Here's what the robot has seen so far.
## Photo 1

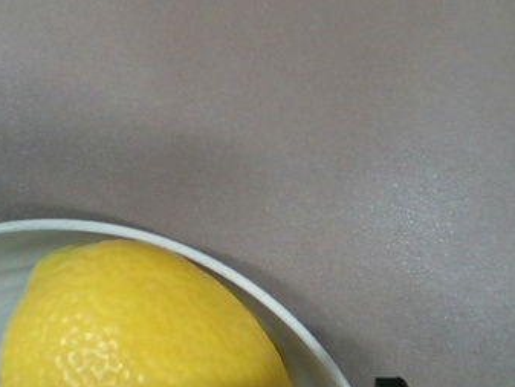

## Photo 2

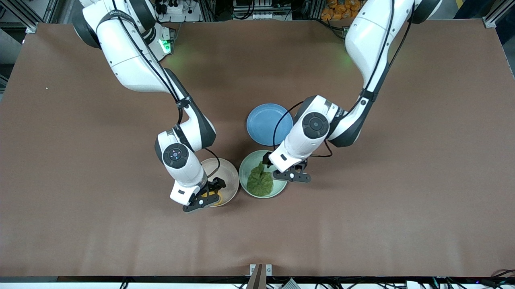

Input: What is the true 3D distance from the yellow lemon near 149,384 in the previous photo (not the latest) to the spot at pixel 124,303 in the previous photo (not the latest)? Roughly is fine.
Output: 20 millimetres
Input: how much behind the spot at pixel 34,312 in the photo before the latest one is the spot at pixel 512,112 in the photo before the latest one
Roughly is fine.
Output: 55 millimetres
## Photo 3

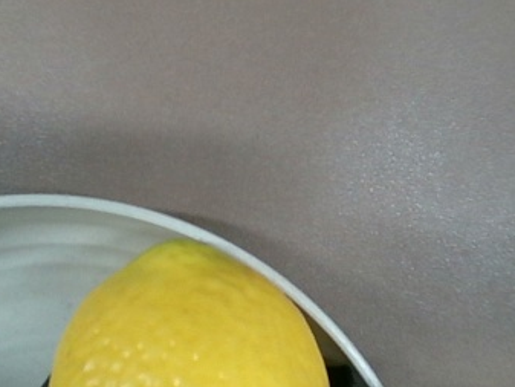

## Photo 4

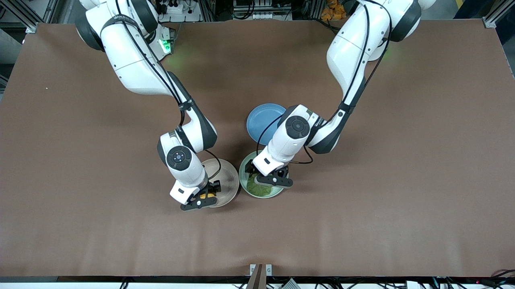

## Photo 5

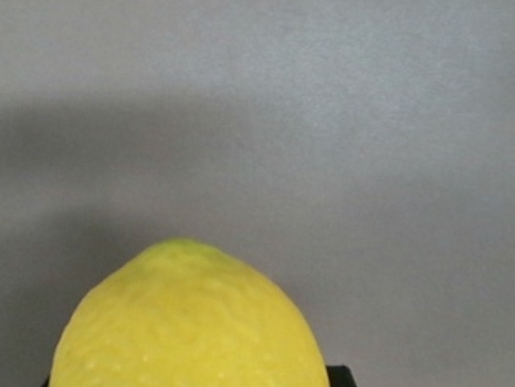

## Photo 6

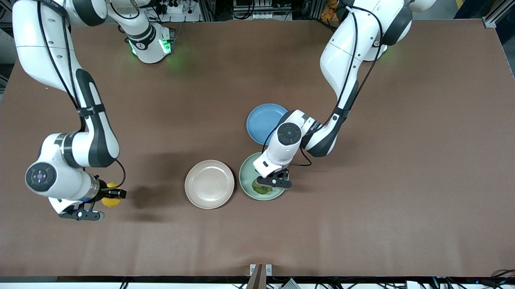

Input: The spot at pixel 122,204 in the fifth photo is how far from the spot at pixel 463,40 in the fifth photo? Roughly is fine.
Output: 155 millimetres
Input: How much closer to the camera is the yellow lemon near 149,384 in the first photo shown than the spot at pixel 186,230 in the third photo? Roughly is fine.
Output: 30 millimetres
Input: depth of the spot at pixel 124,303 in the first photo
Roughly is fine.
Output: 145 millimetres
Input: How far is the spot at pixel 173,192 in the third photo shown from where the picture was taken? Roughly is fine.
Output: 173 millimetres
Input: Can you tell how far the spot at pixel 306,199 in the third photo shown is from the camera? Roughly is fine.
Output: 175 millimetres
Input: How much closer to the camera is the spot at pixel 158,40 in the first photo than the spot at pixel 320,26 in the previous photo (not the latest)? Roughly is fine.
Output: 40 millimetres
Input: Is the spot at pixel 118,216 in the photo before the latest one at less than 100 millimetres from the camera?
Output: no
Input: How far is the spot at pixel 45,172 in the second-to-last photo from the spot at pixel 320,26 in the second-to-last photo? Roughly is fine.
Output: 125 millimetres
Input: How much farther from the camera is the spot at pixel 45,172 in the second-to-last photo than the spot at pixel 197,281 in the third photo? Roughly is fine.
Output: 107 millimetres
